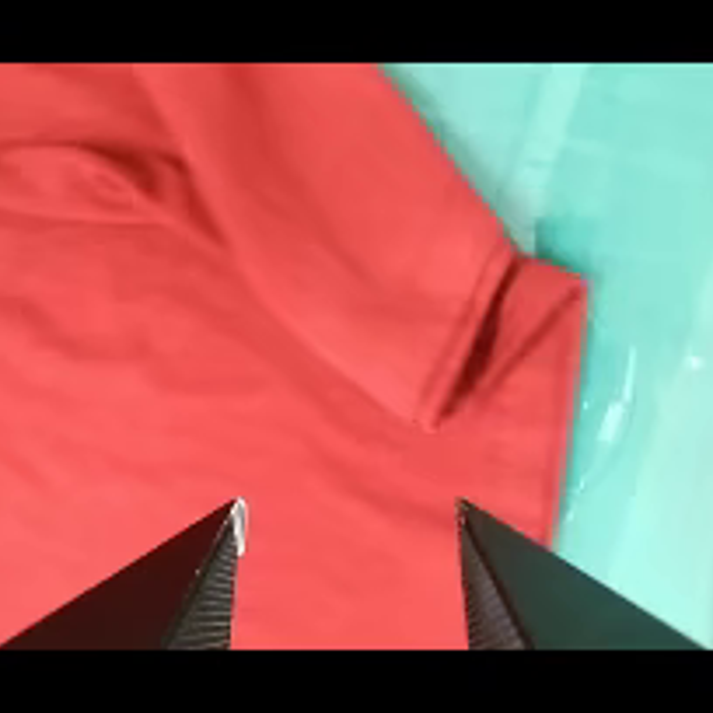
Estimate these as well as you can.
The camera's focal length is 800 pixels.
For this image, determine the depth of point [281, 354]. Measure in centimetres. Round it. 36 centimetres, roughly.
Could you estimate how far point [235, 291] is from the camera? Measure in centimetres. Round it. I'd estimate 35 centimetres.
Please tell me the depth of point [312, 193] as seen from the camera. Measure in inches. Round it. About 13 inches from the camera.
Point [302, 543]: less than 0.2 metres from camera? no
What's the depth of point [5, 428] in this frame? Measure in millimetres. Maybe 379 millimetres.
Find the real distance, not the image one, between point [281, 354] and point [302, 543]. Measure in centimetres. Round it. It comes to 9 centimetres.
